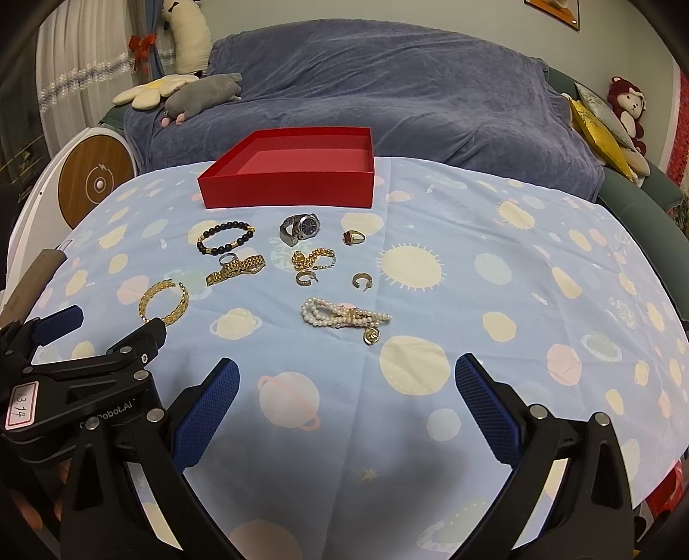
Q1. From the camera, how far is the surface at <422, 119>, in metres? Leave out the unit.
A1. 0.778

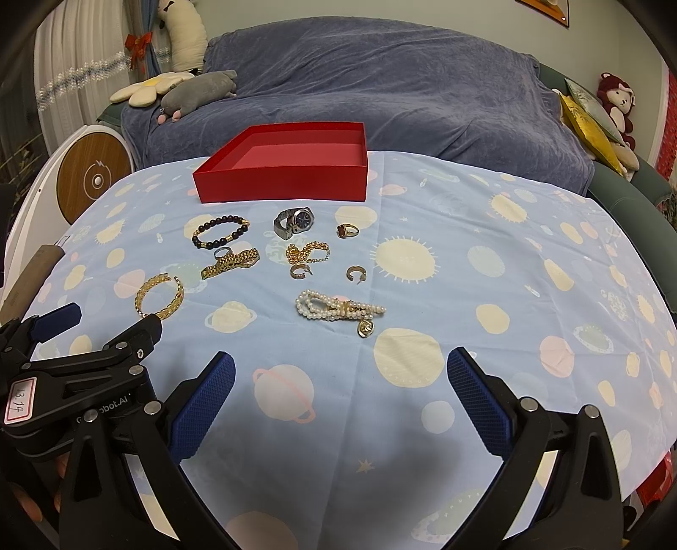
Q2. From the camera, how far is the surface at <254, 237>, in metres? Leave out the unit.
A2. 0.278

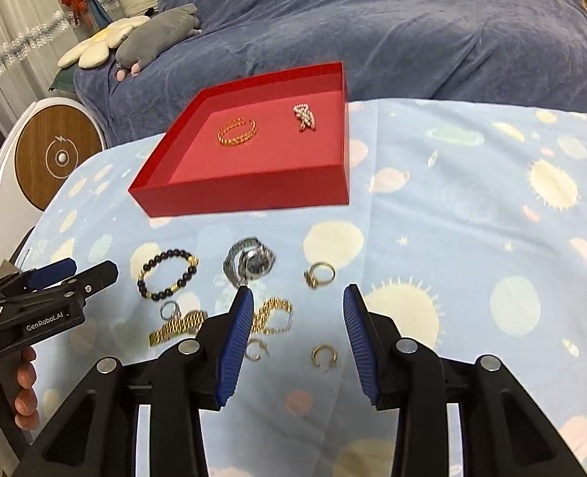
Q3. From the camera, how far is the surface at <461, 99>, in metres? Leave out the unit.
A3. 0.631

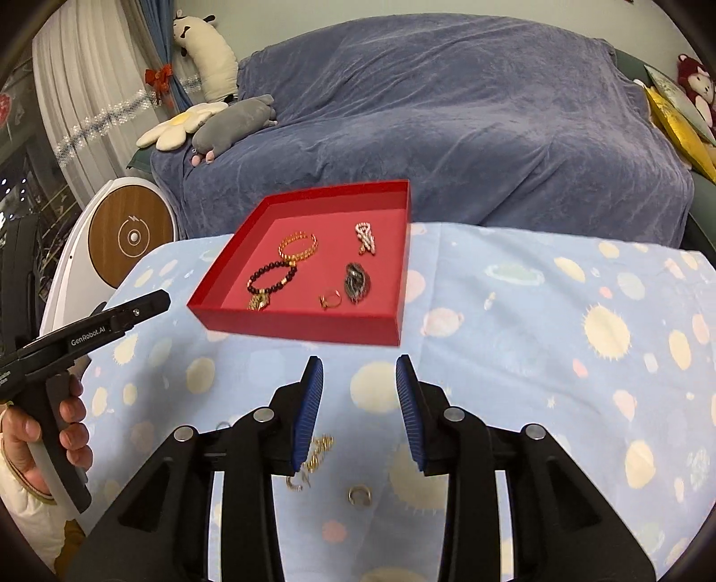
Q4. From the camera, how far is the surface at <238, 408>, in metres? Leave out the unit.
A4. 0.231

